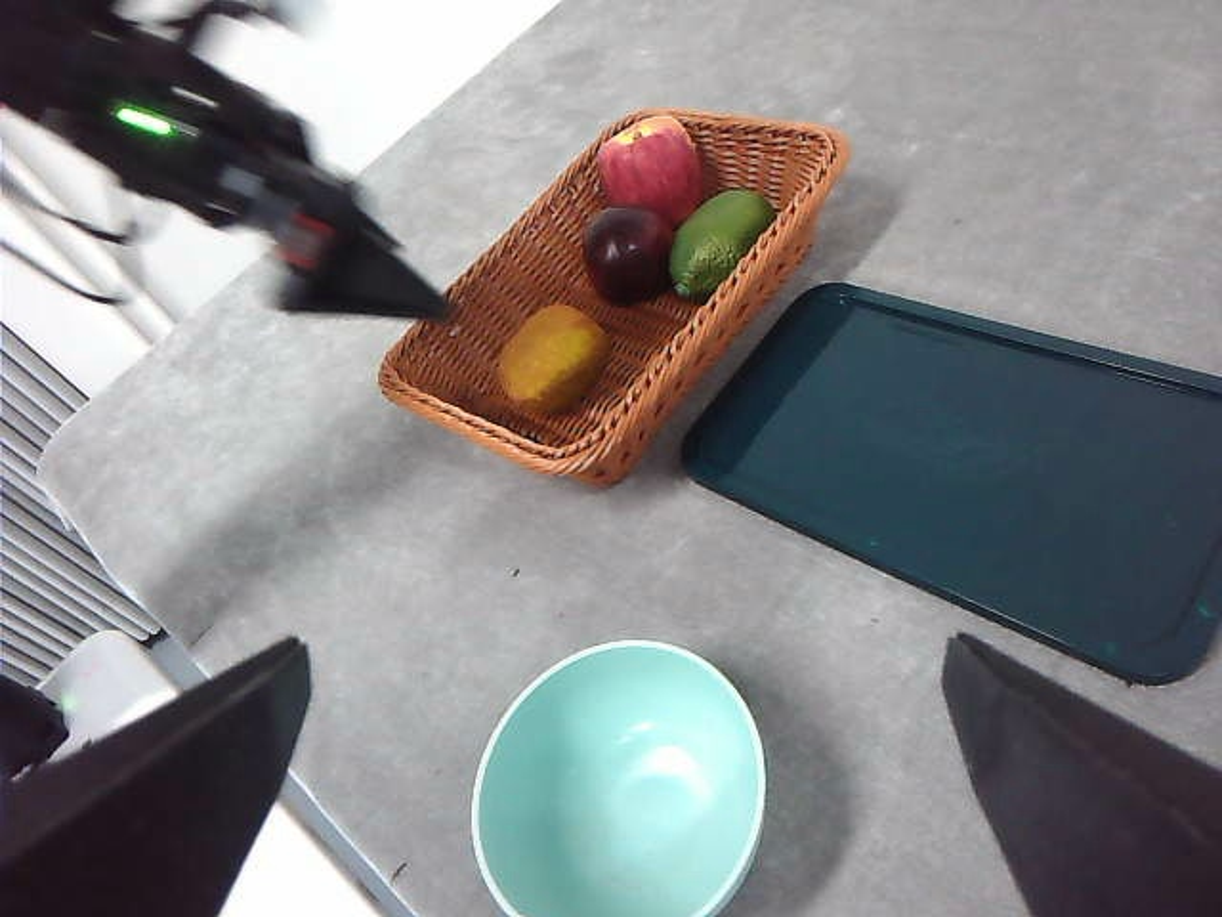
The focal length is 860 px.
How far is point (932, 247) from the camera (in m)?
0.53
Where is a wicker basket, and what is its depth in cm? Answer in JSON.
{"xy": [440, 383], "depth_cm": 55.9}
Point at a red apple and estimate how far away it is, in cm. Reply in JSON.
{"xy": [646, 163], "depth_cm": 56.1}
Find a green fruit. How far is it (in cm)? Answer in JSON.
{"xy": [718, 234], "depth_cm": 51.4}
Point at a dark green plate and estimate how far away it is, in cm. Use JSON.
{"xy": [1020, 472], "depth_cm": 41.7}
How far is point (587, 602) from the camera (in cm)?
45.8
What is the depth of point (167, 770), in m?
0.09
